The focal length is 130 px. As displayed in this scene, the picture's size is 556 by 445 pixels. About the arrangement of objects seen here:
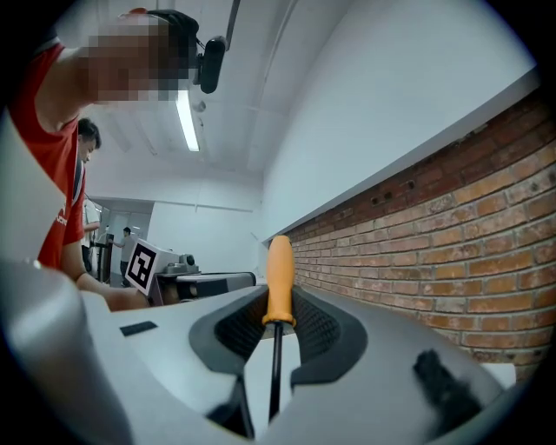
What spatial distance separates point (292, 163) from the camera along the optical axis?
138.7cm

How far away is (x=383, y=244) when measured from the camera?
52.2cm

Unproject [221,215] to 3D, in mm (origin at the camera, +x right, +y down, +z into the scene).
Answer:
(-1286, -176, 2719)

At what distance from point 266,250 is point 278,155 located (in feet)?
6.029

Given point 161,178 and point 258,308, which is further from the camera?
point 161,178

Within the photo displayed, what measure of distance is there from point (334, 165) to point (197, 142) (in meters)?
2.414

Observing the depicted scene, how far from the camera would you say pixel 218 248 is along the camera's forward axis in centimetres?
251.7

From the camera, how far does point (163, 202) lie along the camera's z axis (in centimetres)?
233.8

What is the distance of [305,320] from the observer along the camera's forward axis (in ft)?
0.262

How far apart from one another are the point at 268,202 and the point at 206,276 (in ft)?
7.229

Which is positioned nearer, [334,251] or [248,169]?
[334,251]

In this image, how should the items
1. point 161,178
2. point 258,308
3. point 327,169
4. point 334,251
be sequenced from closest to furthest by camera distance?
point 258,308
point 327,169
point 334,251
point 161,178

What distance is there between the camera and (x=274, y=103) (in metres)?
1.567

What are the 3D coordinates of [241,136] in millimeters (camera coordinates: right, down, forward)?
(-767, -1707, 2261)

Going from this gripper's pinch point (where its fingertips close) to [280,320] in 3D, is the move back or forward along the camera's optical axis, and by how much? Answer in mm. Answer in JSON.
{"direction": "back", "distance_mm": 18}

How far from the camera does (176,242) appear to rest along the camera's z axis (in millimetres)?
2262

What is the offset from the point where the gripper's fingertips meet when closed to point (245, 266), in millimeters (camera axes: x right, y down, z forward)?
(-703, 840, 2472)

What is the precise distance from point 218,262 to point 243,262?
0.512m

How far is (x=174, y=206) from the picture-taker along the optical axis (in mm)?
2403

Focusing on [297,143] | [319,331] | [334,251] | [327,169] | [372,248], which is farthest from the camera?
[297,143]

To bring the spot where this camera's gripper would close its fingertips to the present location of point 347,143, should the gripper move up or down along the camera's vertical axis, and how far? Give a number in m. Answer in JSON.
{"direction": "up", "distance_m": 0.483}

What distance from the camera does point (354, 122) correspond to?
1.772 feet

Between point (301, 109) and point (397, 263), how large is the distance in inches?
67.37

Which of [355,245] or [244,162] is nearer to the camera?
[355,245]

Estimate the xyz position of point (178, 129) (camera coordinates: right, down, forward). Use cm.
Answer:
(-212.0, -195.2, 198.4)

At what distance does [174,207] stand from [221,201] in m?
1.067

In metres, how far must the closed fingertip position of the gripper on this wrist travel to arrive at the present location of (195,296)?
0.118
